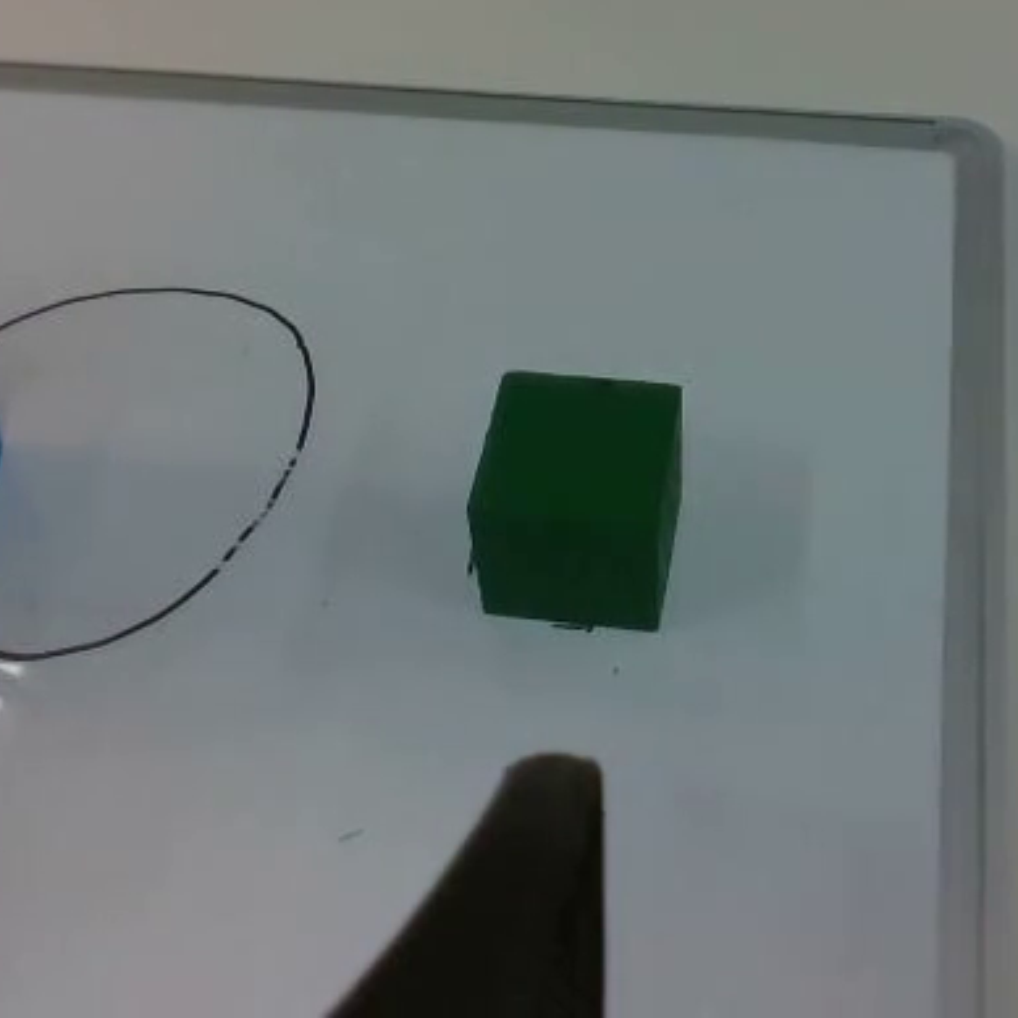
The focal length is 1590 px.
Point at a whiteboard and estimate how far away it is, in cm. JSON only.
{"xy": [182, 819], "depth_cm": 39.6}
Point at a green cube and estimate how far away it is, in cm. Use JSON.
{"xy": [578, 473], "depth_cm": 40.0}
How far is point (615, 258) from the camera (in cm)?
52.9
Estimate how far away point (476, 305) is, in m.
0.52
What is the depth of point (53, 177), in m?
0.56
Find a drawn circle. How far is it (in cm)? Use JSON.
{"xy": [205, 295], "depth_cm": 52.3}
